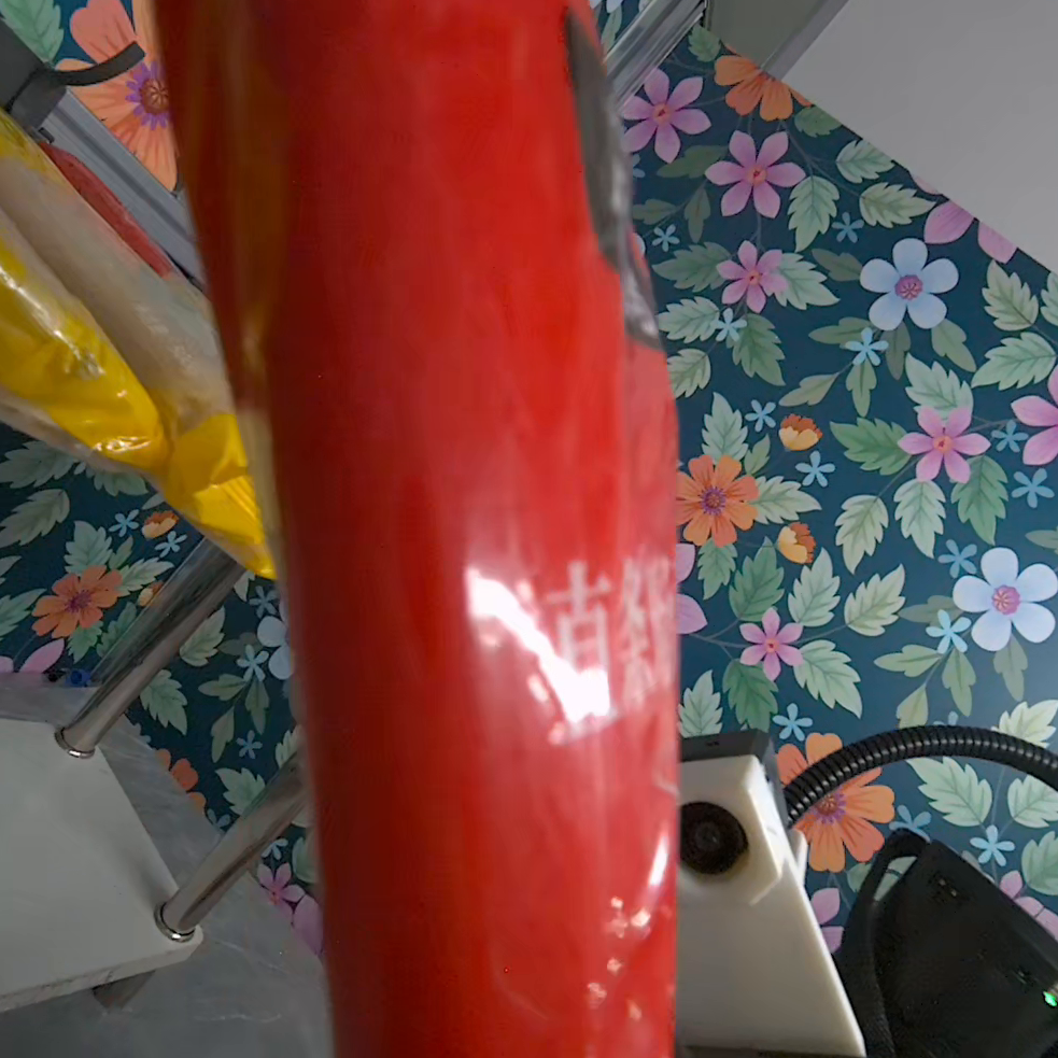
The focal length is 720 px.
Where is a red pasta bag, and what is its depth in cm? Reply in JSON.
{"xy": [388, 95], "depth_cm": 4.4}
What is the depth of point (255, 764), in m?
0.826
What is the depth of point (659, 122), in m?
0.772
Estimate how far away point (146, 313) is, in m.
0.196
